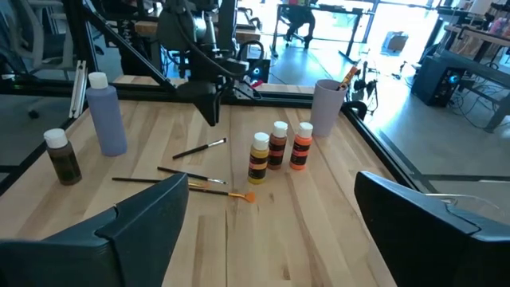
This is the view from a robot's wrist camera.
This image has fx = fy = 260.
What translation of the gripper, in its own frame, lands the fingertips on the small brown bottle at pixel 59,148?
left by 32.2 cm, then down by 10.0 cm, then forward by 28.2 cm
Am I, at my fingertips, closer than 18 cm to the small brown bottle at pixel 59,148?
no
